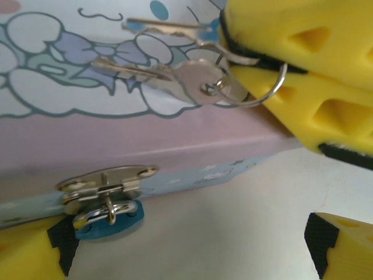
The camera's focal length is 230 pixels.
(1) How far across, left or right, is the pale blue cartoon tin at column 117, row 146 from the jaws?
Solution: That's 1.5 cm left.
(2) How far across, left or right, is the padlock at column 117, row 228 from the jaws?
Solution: That's 3.0 cm left.
